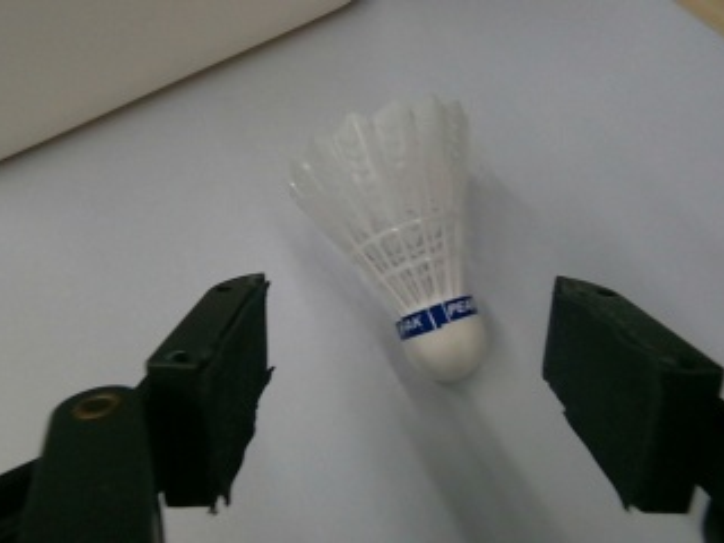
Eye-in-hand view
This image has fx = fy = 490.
Input: depth of the point at [116, 66] relative to the shuttlecock seen at [424, 243], how much more
A. 56 mm B. 32 mm
Output: A. 56 mm
Input: Need depth of the point at [75, 421] from the camera.
A. 43 mm B. 63 mm
Output: B. 63 mm
Input: Quick one: depth of the point at [374, 521]?
A. 75 mm B. 143 mm
Output: B. 143 mm
Input: depth of the point at [519, 265]
A. 107 mm B. 176 mm C. 65 mm D. 289 mm
Output: B. 176 mm
Input: Who's farther from the camera here, the point at [141, 338] or the point at [713, 483]?
A. the point at [141, 338] B. the point at [713, 483]
Output: A. the point at [141, 338]
Input: What distance is the point at [225, 317] from the camera at?
A. 647 mm B. 163 mm C. 82 mm D. 325 mm
Output: C. 82 mm
